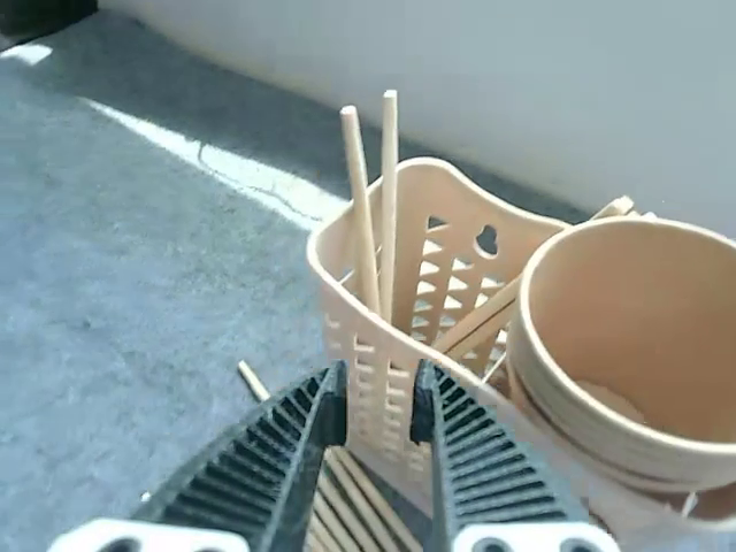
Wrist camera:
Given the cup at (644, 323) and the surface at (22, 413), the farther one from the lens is the surface at (22, 413).
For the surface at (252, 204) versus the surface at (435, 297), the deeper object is the surface at (252, 204).
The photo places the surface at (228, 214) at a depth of 0.402 m.
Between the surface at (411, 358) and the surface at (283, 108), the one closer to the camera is the surface at (411, 358).
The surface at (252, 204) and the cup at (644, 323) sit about 0.311 m from each other.
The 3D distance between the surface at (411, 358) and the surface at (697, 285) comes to 0.090 m.
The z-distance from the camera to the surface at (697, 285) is 0.158 m.
